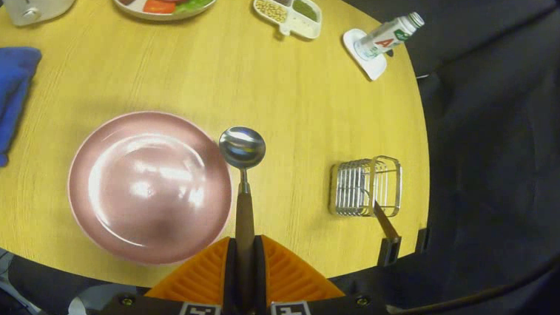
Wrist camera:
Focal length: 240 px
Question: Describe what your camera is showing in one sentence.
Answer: A gripper with orange fingers holds a spoon above a yellowish wooden table with a pink plate, a wire basket, a can, a blue cloth and some dishes of food on it.

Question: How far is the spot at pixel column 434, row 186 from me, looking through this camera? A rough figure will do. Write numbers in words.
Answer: Thirty-one inches

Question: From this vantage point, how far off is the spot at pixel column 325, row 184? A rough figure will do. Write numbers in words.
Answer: Sixteen inches

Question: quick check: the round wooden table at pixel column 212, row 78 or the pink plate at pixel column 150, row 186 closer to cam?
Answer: The pink plate

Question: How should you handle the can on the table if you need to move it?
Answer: Grip its sides gently and keep it upright.

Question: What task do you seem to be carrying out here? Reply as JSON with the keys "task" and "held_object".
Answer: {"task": "moving a piece of cutlery at a dining table", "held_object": "spoon"}

